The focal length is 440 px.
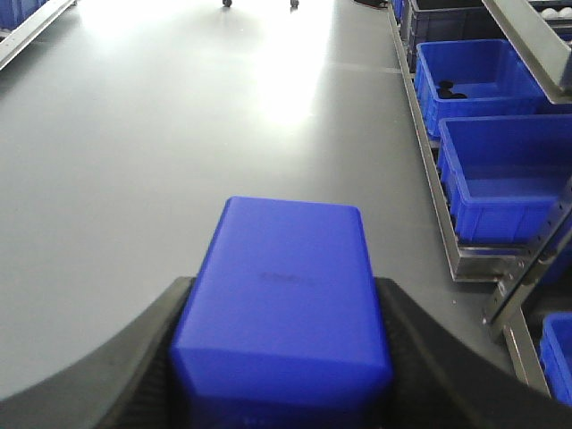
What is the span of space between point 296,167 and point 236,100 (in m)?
0.53

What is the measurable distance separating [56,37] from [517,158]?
2272mm

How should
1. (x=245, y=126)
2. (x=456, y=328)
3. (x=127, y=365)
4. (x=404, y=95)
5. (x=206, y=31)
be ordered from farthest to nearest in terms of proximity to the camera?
(x=206, y=31)
(x=404, y=95)
(x=245, y=126)
(x=456, y=328)
(x=127, y=365)

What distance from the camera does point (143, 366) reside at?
80mm

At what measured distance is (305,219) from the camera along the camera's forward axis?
0.469 ft

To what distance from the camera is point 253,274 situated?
0.12m

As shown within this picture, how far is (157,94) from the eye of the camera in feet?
6.61

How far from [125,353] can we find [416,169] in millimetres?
1726

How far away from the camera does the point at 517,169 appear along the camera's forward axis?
4.448 feet

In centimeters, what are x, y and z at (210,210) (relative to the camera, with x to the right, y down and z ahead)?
(-25.6, 3.6, 150.5)

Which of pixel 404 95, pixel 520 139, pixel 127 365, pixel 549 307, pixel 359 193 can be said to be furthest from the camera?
pixel 404 95

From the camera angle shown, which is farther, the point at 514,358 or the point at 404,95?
the point at 404,95

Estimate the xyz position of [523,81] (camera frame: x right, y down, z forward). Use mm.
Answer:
(785, -392, 1475)

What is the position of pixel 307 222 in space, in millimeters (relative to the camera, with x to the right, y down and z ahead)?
(7, 7, 142)

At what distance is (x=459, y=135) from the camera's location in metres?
1.32

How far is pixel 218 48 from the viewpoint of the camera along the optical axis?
2.37 m

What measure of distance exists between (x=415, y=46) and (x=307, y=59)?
0.67 m

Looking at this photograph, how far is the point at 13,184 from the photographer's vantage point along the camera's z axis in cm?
154.3

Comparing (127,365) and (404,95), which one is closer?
(127,365)

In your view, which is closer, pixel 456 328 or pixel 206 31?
pixel 456 328

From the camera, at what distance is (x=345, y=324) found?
94 millimetres

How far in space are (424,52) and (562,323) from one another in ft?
3.66

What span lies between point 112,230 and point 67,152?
467mm
